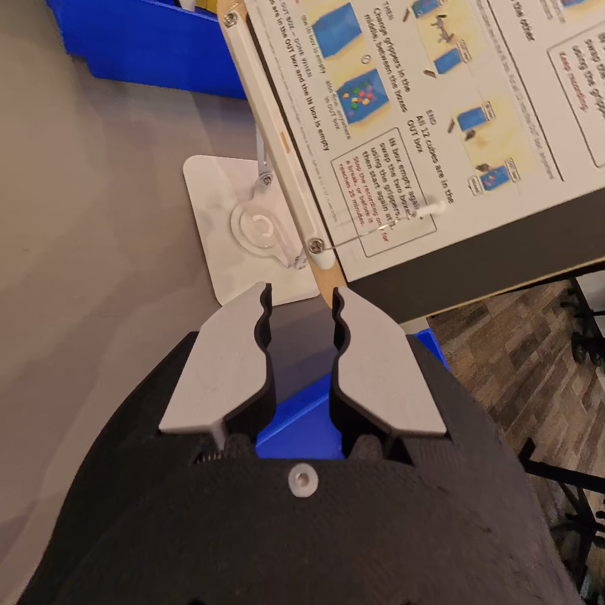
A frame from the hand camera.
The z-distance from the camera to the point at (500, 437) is 6.2 centimeters.
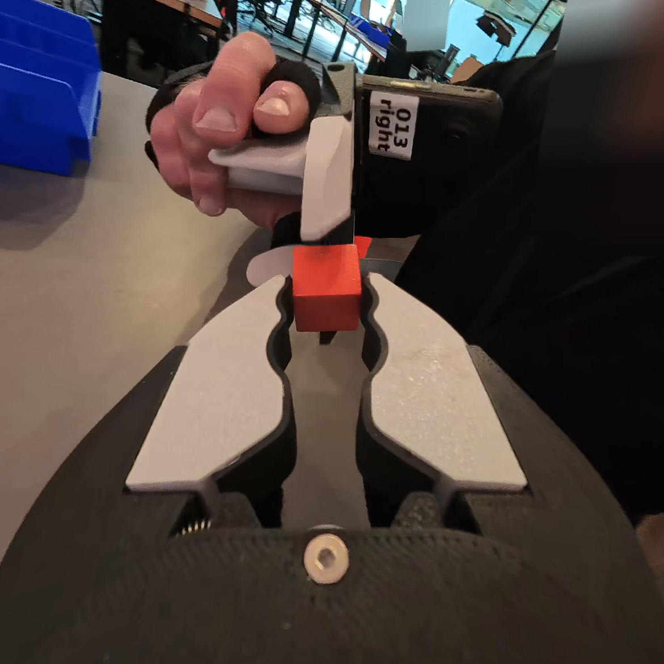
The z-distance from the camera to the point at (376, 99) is 21.1 centimeters.
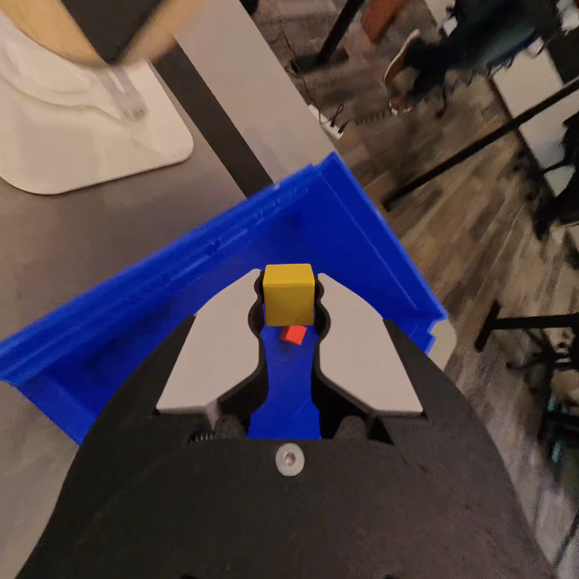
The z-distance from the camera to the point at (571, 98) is 262.7 centimeters.
